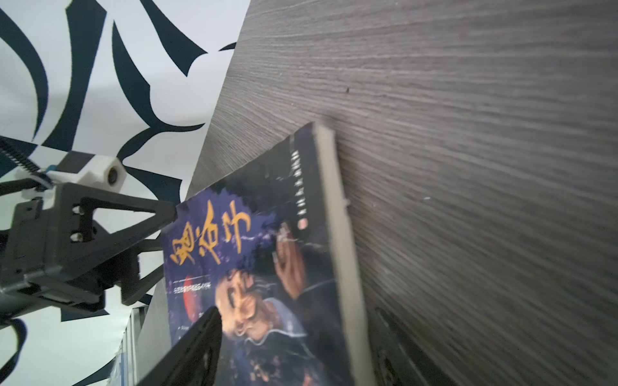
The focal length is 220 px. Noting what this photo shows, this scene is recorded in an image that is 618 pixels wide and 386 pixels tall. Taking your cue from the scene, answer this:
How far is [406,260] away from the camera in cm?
9.2

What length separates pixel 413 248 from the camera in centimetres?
9.1

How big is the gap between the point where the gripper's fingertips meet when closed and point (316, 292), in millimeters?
15

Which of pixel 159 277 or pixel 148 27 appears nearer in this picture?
pixel 159 277

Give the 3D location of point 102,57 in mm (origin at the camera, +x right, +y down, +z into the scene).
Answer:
(-227, -153, 256)

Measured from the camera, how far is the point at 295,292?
0.350 ft

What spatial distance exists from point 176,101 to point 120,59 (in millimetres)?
71

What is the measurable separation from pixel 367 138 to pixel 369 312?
80 mm

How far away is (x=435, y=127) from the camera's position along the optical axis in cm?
9.2

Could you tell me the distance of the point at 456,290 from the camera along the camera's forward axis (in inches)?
3.09

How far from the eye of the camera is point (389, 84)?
0.111m

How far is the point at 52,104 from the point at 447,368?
1.343 ft

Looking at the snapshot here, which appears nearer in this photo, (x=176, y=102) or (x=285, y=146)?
(x=285, y=146)

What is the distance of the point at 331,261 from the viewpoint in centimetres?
9.5

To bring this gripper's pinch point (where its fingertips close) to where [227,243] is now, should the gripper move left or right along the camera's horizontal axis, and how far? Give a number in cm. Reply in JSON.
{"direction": "left", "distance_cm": 4.7}

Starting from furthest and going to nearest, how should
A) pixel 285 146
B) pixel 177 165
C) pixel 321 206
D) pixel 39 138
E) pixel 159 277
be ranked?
pixel 177 165, pixel 39 138, pixel 159 277, pixel 285 146, pixel 321 206

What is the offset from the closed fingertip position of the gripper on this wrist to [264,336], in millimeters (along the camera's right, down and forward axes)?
(-16, 23, 25)

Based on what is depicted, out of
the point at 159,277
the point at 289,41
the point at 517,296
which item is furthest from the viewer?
the point at 159,277

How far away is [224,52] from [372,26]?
27.2 cm

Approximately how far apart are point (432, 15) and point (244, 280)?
165mm

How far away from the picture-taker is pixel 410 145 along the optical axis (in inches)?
3.89

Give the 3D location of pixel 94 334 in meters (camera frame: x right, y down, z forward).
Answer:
(-0.366, 0.239, 0.394)

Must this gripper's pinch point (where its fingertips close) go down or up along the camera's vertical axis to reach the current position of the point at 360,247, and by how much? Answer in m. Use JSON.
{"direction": "up", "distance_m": 0.026}

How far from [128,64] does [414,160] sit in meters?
0.343

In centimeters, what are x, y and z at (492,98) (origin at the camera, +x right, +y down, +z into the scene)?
(7.4, -3.4, 8.1)

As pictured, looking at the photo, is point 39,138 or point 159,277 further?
point 39,138

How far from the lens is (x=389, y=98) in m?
0.110
